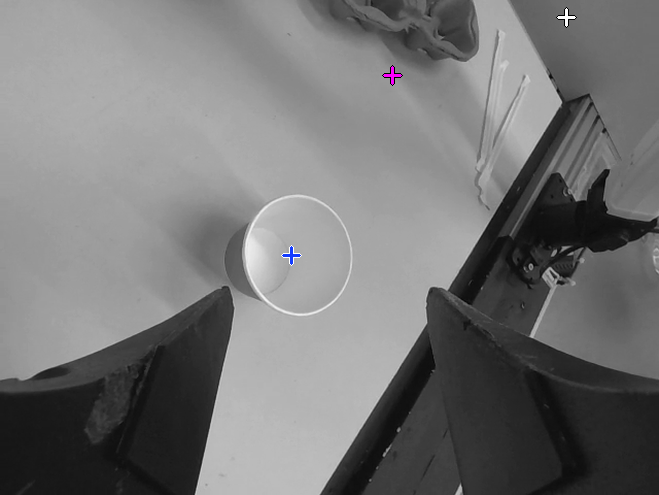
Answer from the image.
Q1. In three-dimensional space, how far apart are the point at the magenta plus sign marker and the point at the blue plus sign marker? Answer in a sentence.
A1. As the crow flies, the point at the magenta plus sign marker to the point at the blue plus sign marker is 26.0 centimetres.

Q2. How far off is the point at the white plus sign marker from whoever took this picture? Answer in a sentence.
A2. The image puts the point at the white plus sign marker at a depth of 66.5 centimetres.

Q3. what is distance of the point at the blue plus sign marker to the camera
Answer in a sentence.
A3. Looking through the camera, the point at the blue plus sign marker is about 38.3 centimetres away.

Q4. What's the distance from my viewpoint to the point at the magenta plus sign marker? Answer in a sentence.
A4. In this image, the depth of the point at the magenta plus sign marker is roughly 48.0 centimetres.

